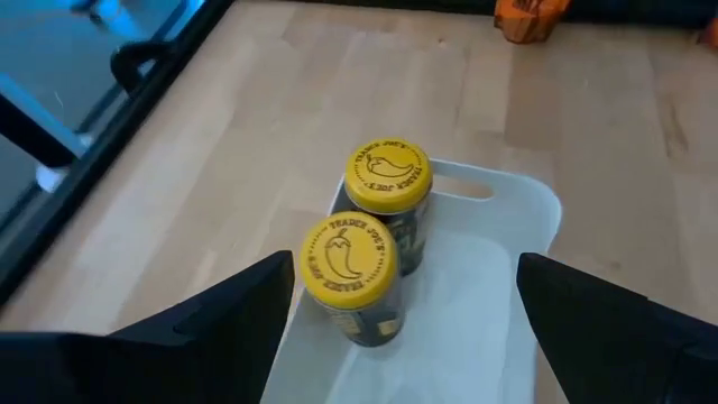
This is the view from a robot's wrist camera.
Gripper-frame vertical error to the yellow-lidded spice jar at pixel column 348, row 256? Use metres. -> down: 0.028 metres
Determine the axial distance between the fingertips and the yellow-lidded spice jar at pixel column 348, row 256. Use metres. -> 0.060 metres
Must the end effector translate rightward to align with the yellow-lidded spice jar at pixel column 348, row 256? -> no
